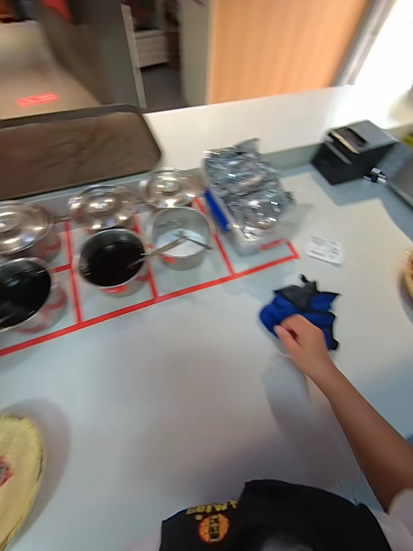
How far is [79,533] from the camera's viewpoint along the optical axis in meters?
0.344

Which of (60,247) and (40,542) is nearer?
(40,542)

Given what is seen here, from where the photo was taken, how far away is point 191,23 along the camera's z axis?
1.962 m

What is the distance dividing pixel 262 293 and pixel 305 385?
0.214 meters

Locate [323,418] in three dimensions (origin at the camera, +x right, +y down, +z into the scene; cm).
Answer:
(22.5, 27.5, 42.0)

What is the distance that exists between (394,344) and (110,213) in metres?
0.819

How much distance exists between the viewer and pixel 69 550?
0.335 meters

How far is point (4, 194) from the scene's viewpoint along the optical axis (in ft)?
1.961

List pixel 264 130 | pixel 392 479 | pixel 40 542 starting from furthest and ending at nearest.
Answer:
pixel 264 130, pixel 40 542, pixel 392 479

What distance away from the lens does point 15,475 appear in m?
0.358

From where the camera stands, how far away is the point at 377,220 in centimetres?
63.7

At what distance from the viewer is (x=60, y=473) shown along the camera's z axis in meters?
0.370

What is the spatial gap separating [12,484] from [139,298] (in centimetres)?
36.7

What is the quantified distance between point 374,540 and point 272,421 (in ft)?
0.788

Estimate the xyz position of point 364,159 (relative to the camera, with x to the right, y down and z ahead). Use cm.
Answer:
(49.7, -36.4, 68.7)

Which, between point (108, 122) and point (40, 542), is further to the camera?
point (108, 122)

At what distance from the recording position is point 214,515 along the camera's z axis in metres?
0.236

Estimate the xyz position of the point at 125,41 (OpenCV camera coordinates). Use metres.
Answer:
(-0.732, -2.112, 1.974)

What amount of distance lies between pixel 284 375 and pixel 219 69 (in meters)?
2.663

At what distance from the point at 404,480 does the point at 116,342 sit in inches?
19.78

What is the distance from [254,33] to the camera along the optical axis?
1907 mm

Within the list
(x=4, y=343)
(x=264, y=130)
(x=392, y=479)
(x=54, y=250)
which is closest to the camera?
(x=392, y=479)

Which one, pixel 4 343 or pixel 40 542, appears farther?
pixel 4 343
